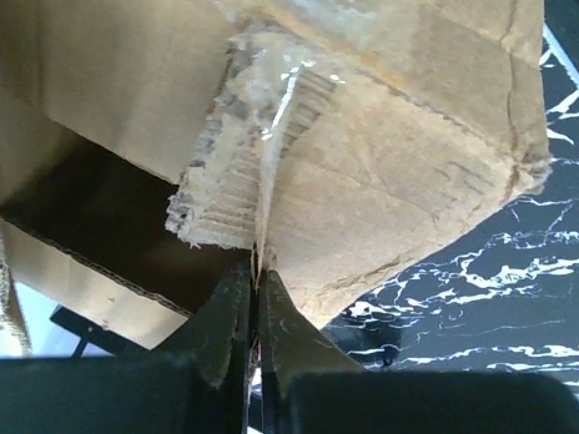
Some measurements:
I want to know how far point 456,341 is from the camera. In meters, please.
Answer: 0.553 m
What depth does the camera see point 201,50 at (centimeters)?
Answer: 10.8 cm
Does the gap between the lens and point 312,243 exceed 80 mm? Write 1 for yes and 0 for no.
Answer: 1
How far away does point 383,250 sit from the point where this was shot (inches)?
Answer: 5.4 in
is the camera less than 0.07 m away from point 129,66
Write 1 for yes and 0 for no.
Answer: 0
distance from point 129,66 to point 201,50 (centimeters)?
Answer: 2.2 cm
